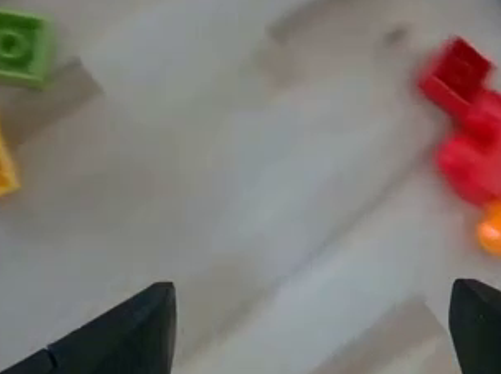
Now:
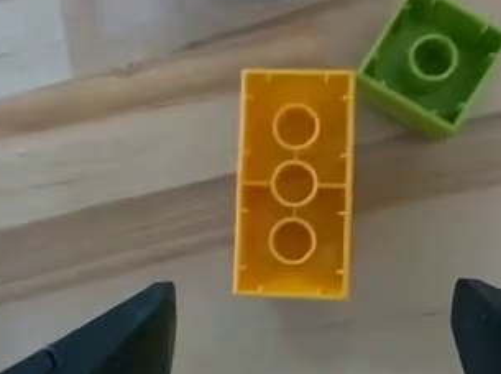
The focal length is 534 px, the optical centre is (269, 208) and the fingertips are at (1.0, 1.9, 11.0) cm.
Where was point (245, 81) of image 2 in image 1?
out of view
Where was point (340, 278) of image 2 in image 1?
[7, 177]
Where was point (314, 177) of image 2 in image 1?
out of view
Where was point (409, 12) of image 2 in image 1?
out of view
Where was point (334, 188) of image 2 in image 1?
out of view
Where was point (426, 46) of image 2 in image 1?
[3, 39]
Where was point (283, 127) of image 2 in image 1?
out of view
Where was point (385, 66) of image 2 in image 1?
out of view
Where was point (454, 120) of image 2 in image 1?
[39, 74]
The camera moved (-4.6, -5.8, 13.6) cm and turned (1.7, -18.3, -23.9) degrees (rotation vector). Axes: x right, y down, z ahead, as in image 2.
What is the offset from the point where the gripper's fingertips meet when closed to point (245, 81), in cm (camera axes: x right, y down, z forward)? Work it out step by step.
Same point in image 1: out of view, so can't triangulate
Depth ≈ 15.0 cm
Right of the camera = (x − centre x) × depth / focal length = (245 − 269) × 15.0 / 534 = -0.7 cm
Down from the camera = (y − centre y) × depth / focal length = (81 − 208) × 15.0 / 534 = -3.6 cm
From the fingertips = (right, down, depth) − fingertips = (-0.7, -3.6, 15.0) − (1.0, 1.9, 11.0) = (-1.7, -5.5, 4.0) cm
Would closing now pinch that exact spot? no
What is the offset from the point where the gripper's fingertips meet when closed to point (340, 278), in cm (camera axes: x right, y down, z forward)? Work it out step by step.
Same point in image 1: (7, 177)
Lens distortion: small
Without the rotation = (7, 177) rotated by (-1.7, 18.3, 23.9) degrees = (219, 134)
Disparity in y = 134 − 278 = -144 px
Pixels from centre = 134 − 208 = -74 px
Depth = (focal length × move down − pixels from centre × move ahead) / disparity = (534 × (-5.8) − (-74) × 13.6) / (-144) = (-3097.2 − (-1006.4)) / (-144) = -2090.8 / (-144) = 14.5 cm
Right of the camera = (x − centre x) × depth / focal length = (340 − 269) × 14.5 / 534 = 1.9 cm
Down from the camera = (y − centre y) × depth / focal length = (278 − 208) × 14.5 / 534 = 1.9 cm
From the fingertips = (right, down, depth) − fingertips = (1.9, 1.9, 14.5) − (1.0, 1.9, 11.0) = (0.9, 0.0, 3.5) cm
Would closing now pinch that exact spot? no
